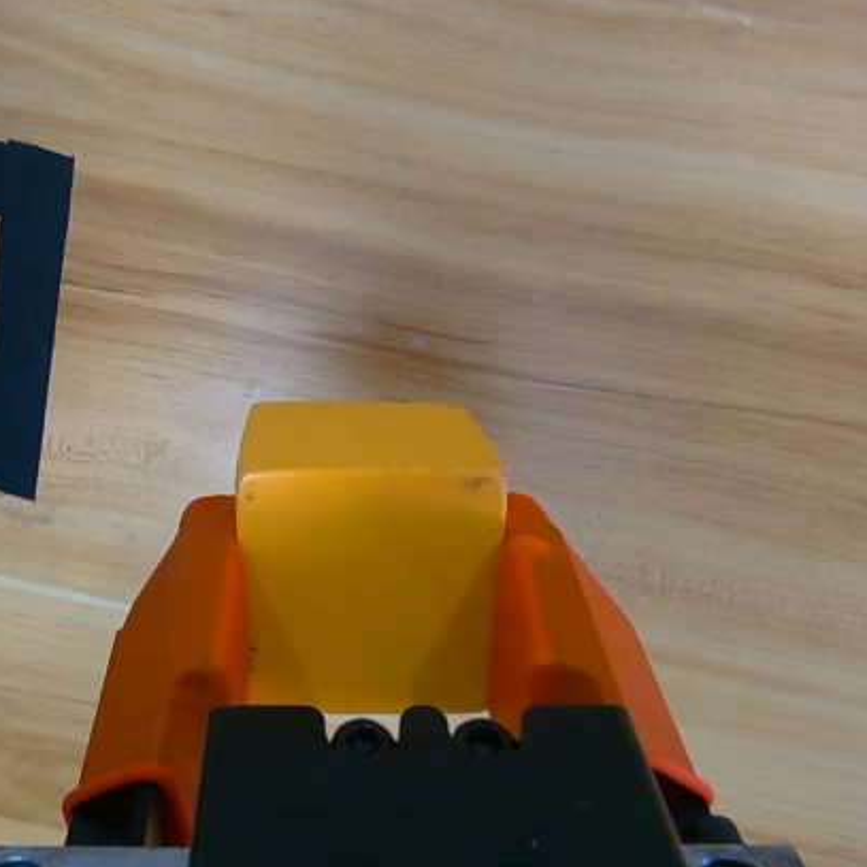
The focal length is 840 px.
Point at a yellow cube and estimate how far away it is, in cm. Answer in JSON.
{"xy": [373, 503], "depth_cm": 12.7}
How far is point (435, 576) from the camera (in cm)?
13.1
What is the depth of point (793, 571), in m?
0.245
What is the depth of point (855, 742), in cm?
25.7
